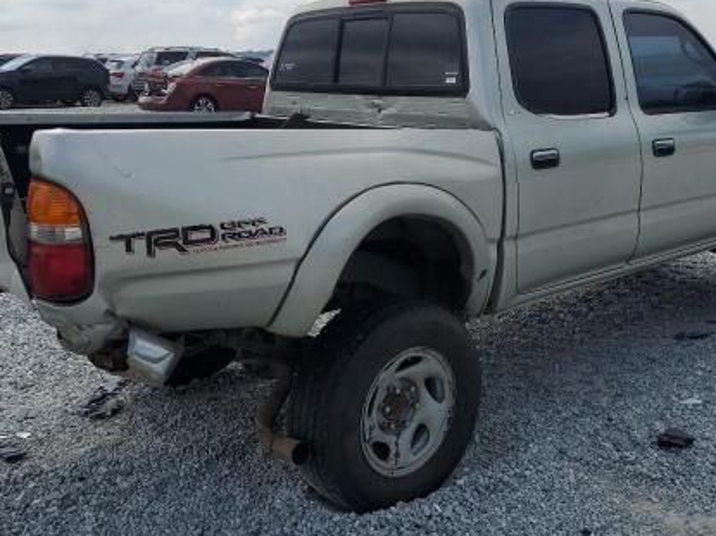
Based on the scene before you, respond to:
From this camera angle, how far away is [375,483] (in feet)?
10.7

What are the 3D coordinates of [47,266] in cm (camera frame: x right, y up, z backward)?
(-93, 1, -267)

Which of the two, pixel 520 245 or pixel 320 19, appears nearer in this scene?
pixel 520 245

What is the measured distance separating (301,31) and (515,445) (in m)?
2.45

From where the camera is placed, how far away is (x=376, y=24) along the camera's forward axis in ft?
13.9

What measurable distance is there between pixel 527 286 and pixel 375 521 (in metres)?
1.29

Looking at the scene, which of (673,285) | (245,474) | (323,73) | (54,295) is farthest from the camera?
(673,285)

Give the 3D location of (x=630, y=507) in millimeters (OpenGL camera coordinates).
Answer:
(1030, -904, -3341)

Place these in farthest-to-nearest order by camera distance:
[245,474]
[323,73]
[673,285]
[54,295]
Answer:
[673,285]
[323,73]
[245,474]
[54,295]

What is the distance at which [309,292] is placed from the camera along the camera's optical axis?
120 inches

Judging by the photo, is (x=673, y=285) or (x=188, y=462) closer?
(x=188, y=462)

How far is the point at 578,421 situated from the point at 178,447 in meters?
1.83

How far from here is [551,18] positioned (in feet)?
13.6

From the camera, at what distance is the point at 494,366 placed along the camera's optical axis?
192 inches

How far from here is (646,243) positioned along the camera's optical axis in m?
4.51

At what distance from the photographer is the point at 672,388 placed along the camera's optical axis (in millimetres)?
4488

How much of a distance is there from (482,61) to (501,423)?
166cm

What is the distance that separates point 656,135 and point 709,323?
1628mm

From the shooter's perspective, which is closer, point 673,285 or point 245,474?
point 245,474

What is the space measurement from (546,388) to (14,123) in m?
2.87

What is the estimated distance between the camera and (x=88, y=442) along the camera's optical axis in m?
4.04

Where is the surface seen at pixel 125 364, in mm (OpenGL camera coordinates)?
(-818, -338, -3145)

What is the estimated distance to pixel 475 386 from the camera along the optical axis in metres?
3.55
